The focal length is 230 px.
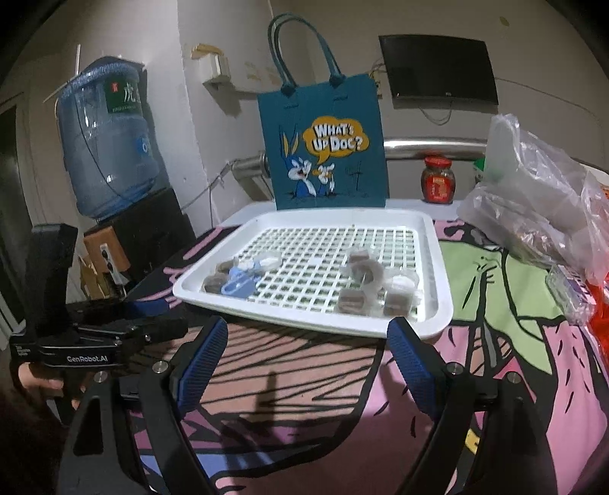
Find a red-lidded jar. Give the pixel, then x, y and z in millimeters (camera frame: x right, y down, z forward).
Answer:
[437, 178], at (285, -166, 431)

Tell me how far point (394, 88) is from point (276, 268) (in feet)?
4.852

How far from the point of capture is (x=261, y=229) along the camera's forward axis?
1.450 feet

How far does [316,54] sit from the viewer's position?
3.903 ft

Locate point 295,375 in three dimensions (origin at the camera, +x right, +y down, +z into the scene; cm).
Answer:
(-0.9, 10.2, 18.2)

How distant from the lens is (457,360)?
154 millimetres

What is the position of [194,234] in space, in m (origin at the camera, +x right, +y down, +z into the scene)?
(-0.343, -0.064, 0.658)

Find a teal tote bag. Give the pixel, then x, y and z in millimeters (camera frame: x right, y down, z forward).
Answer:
(324, 152), at (39, -224, 471)

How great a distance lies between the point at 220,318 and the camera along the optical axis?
10.9 centimetres

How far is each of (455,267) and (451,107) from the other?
1.490 m

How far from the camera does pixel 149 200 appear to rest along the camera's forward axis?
1.567 ft

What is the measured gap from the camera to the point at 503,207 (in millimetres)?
261

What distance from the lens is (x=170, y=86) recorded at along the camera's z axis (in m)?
0.429

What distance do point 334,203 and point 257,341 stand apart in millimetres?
369

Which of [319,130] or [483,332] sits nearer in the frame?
[483,332]

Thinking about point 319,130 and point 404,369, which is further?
point 319,130

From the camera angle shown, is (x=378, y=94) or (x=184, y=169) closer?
(x=184, y=169)

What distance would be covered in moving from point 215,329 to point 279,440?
0.106 meters

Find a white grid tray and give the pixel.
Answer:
[304, 324]

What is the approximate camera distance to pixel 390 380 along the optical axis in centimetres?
15.9

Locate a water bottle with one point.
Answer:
(106, 140)
